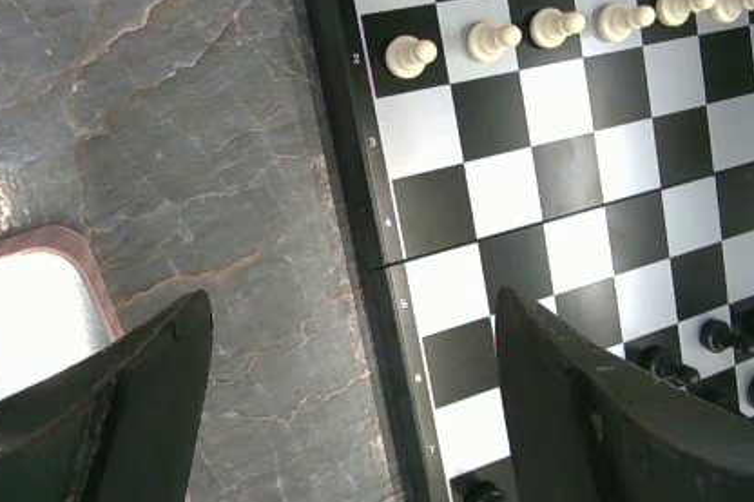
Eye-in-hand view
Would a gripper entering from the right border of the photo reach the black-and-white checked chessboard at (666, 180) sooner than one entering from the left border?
yes

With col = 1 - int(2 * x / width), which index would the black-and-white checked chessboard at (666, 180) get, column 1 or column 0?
column 0

